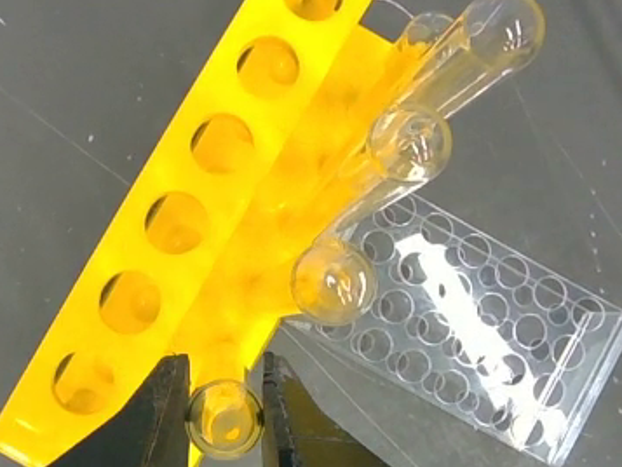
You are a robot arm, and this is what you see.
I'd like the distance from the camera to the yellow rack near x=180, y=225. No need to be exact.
236 mm
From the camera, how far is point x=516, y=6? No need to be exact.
151 mm
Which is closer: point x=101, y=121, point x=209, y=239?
point x=209, y=239
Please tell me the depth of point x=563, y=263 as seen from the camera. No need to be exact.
348 mm
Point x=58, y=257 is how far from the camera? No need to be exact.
312 mm
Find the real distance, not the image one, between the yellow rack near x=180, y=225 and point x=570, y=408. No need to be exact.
189 mm
